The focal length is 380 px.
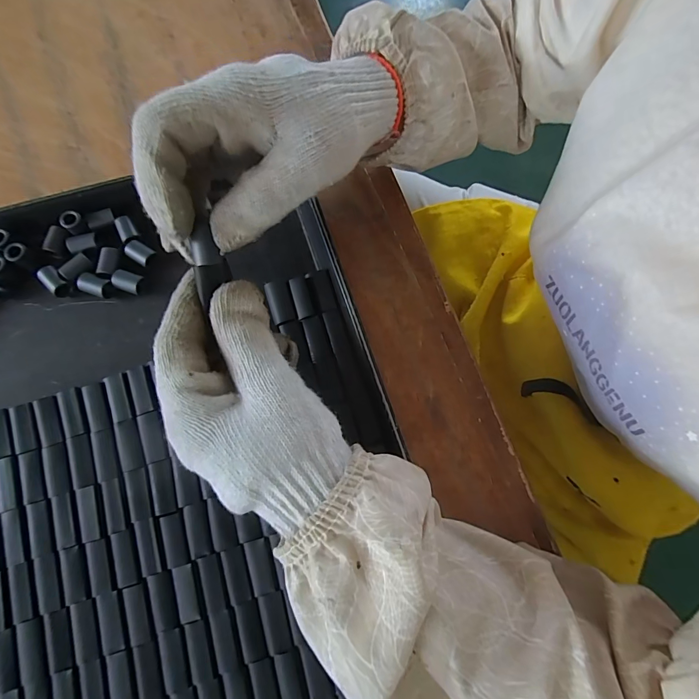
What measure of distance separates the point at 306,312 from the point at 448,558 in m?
0.171

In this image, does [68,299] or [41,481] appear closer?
[41,481]

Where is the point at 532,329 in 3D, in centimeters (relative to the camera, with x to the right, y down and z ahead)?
(18.5, -2.1, 38.5)

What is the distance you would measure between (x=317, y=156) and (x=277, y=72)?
0.040m

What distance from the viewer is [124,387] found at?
0.254 m

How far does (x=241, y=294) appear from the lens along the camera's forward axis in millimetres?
188

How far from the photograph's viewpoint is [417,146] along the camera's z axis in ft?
0.806

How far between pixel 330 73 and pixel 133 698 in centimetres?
35.2

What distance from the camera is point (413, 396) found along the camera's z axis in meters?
0.275

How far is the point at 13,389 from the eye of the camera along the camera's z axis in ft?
0.864

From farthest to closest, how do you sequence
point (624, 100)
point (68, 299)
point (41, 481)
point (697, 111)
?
point (68, 299), point (41, 481), point (624, 100), point (697, 111)

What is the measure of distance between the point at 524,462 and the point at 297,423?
330mm

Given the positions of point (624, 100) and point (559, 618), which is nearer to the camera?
point (559, 618)

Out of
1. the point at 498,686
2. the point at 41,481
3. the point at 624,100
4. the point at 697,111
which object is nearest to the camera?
the point at 498,686

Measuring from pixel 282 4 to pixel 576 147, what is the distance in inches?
11.71

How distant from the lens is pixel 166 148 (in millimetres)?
160

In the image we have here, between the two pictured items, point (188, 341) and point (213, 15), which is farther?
point (213, 15)

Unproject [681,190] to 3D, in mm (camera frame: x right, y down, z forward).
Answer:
(160, -77, 184)

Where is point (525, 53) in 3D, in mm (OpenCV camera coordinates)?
(123, -206, 266)

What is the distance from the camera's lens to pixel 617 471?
346mm

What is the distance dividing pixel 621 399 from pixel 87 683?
347 millimetres

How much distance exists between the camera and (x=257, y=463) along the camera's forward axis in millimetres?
161

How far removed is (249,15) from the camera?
0.343 meters
